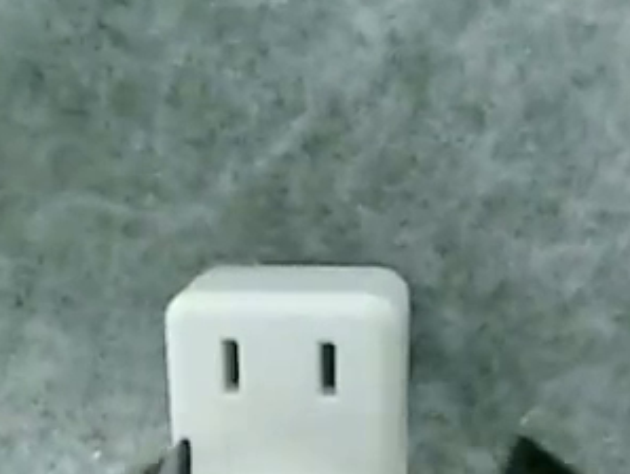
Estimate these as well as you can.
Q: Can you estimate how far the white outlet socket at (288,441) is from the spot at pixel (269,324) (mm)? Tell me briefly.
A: My estimate is 17 millimetres.
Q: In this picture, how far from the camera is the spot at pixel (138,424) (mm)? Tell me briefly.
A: I'd estimate 149 millimetres.
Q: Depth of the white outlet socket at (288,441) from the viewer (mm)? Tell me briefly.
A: Around 129 millimetres.
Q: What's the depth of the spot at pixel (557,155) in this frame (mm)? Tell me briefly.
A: Looks like 129 millimetres.
